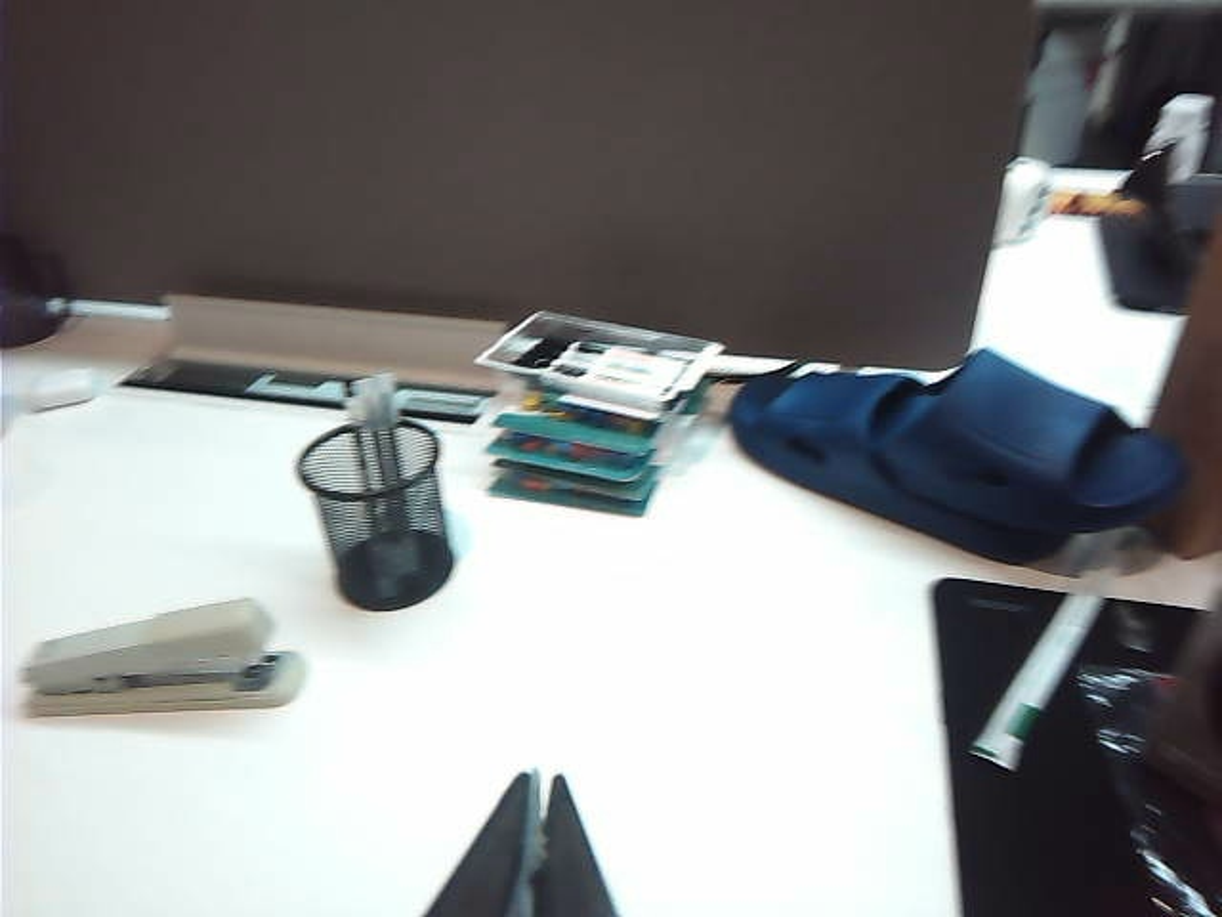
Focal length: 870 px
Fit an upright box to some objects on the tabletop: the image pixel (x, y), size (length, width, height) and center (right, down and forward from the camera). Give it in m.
1. beige stapler: [214, 656]; [0.157, 0.031, 0.060]; [-0.267, 0.117, 0.513] m

